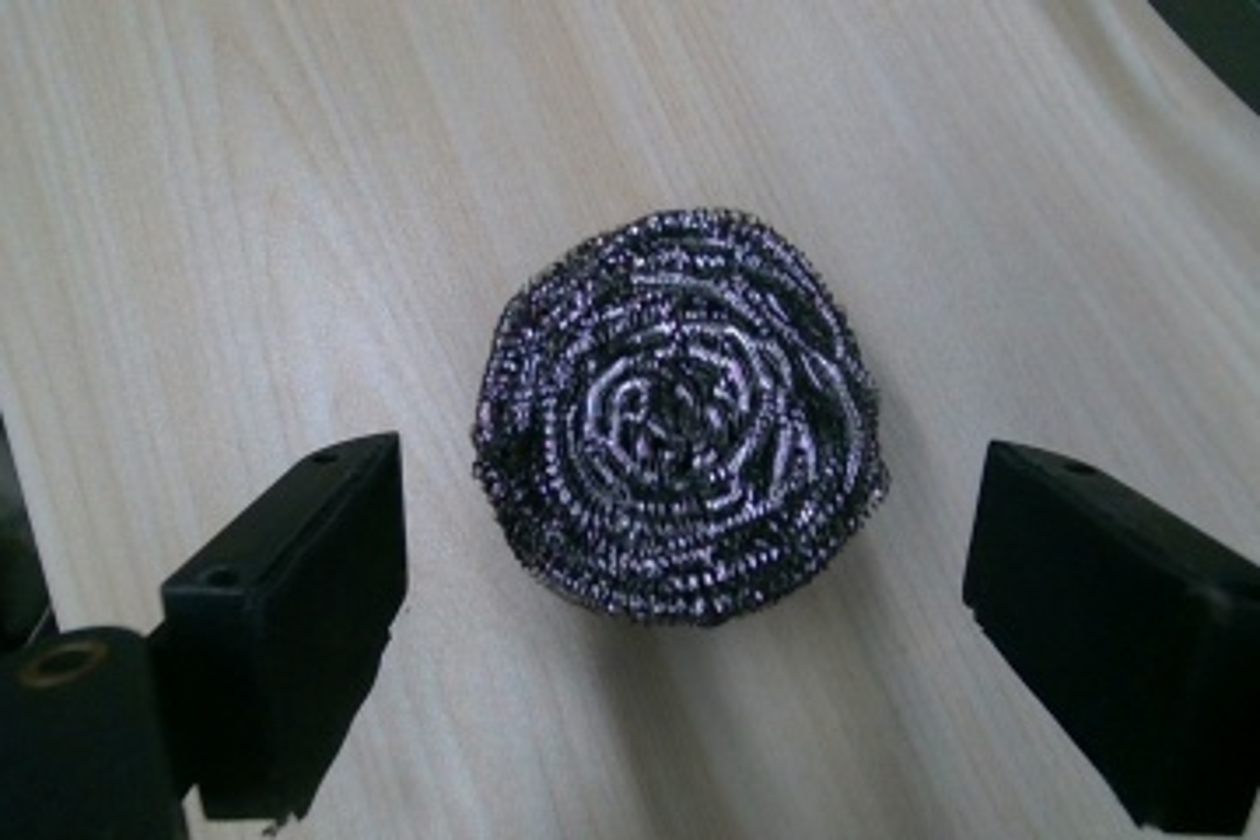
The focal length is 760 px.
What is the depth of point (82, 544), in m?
0.15
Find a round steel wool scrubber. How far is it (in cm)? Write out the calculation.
Location: (680, 460)
Opposite edges: (588, 240), (759, 608)
Size in the image = √((759 - 588)² + (608 - 240)²) = 406 px
Actual size ≈ 5.6 cm
Depth = focal length × actual size / size in the image = 760 × 5.6 / 406 = 10.5 cm
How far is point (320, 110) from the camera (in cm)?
15.5
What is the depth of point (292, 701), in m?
0.07
